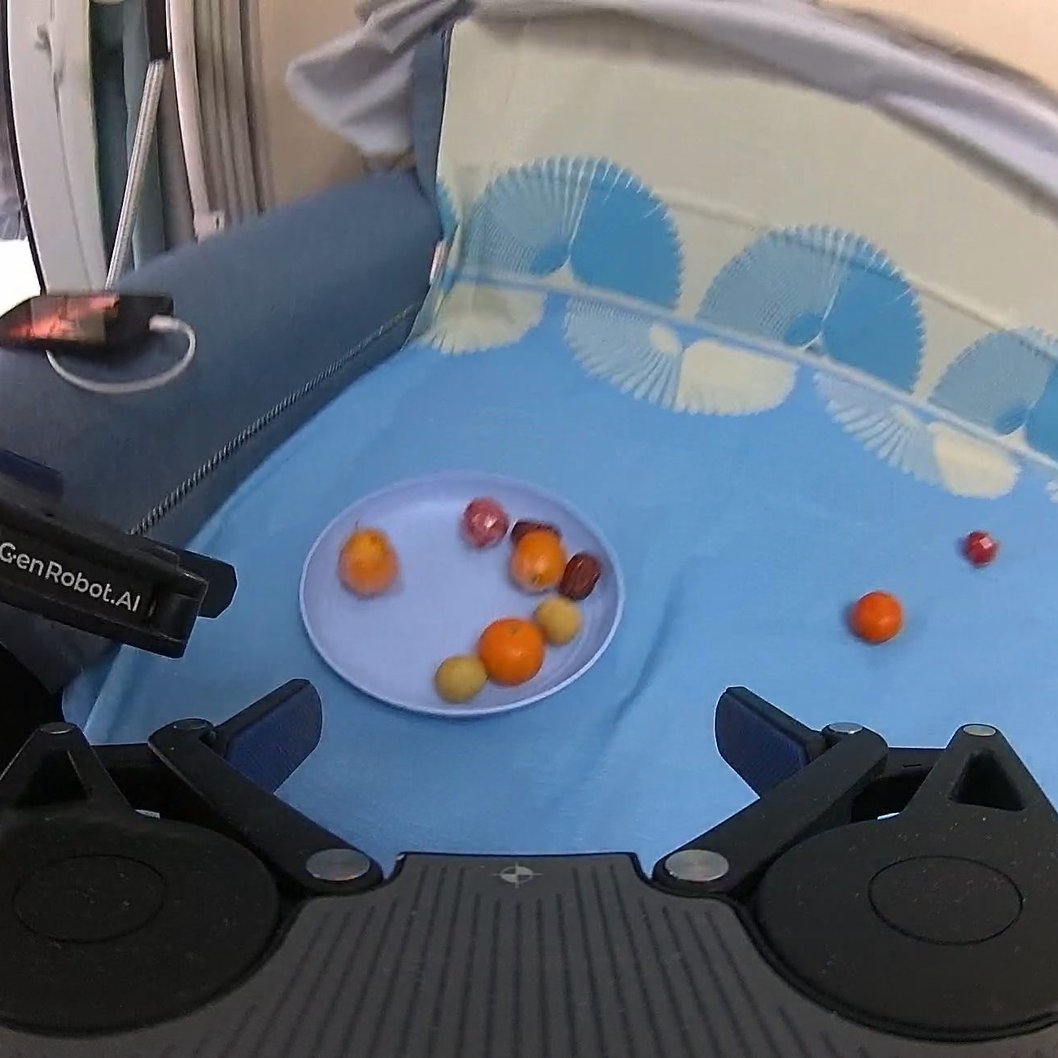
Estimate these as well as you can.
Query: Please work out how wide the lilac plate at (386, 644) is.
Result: About 20.2 cm.
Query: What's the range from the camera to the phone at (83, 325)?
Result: Around 32.0 cm.
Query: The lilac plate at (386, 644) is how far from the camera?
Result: The camera is 36.2 cm from the lilac plate at (386, 644).
